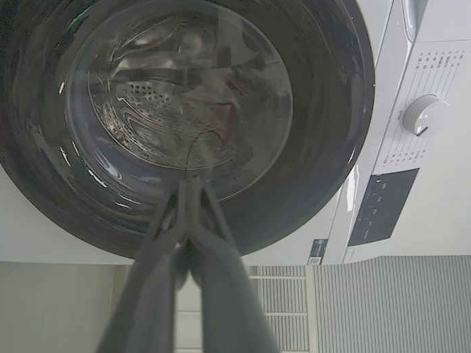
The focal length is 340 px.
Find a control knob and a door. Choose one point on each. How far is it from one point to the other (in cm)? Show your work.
Control knob: pixel (422, 115), depth: about 44.6 cm
Door: pixel (28, 133), depth: about 44.0 cm
Gap in the image plane: about 52.9 cm
Depth gap = 44.6 - 44.0 = 0.6 cm
Straight-line distance = sqrt(gap in the image plane^2 + depth gap^2) = sqrt(52.9^2 + 0.6^2) = 52.9 cm
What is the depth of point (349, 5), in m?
0.360
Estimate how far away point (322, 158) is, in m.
0.457
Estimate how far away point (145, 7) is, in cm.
39.9
